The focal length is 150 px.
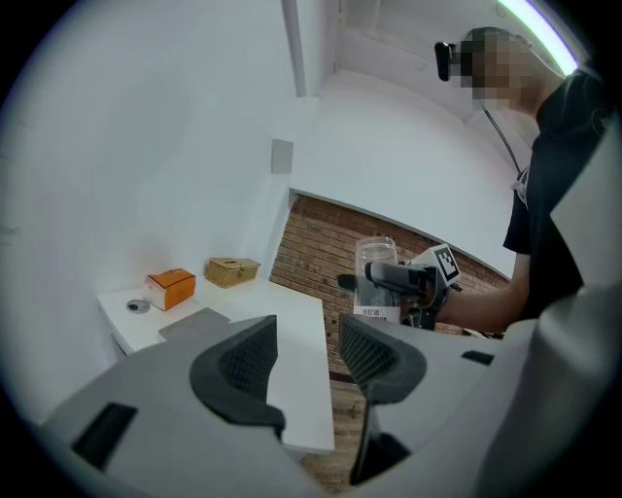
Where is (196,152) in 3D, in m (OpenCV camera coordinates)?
(-0.388, -0.330, 0.374)

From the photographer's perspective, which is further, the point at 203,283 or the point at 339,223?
the point at 339,223

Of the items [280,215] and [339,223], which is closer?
[280,215]

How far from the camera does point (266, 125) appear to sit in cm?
67.6

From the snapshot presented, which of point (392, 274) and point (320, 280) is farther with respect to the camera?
point (320, 280)

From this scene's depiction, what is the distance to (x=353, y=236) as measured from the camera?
3.570 ft

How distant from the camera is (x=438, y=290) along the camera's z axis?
0.525ft

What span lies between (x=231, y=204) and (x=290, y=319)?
0.608 meters

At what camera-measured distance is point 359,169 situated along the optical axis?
3.106 ft

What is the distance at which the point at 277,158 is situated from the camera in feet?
2.819

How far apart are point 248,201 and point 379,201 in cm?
85.6

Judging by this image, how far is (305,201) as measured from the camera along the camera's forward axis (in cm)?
111.5

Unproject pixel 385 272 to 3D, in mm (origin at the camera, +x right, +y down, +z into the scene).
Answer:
(87, 29, 159)

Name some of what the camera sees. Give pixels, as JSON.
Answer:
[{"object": "cup", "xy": [365, 259]}]

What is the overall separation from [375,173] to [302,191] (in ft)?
1.779

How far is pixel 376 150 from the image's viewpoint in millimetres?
944

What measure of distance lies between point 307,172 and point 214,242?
2.459ft

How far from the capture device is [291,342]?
1.260ft
